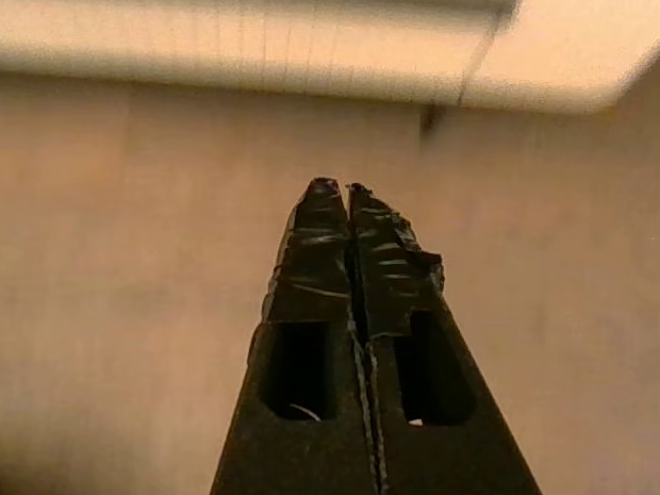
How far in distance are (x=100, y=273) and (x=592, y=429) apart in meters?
0.529

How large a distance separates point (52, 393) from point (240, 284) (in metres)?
0.217

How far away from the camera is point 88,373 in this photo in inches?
26.54

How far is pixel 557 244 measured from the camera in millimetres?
773

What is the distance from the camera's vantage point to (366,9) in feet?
1.852

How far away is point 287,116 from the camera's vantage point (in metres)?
0.794

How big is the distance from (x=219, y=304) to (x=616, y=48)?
1.458 feet

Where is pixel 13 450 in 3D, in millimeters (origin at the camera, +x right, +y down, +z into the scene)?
(-308, 197, 643)

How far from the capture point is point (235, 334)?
70.4 centimetres

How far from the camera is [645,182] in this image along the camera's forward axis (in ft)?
2.658

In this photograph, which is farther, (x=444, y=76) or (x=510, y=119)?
(x=510, y=119)

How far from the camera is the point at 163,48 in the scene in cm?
62.8

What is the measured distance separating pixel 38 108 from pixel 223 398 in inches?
15.58

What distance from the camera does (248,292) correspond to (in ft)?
2.363

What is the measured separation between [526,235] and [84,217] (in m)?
0.484

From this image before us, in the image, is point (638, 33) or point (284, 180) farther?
point (284, 180)

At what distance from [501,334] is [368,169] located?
0.756 feet

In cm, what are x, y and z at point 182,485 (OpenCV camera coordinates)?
(-14.3, 22.9, 64.9)

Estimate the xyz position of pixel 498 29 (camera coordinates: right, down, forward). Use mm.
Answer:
(141, -185, 590)

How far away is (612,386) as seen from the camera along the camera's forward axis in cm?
72.5

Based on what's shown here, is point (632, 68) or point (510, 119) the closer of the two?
point (632, 68)
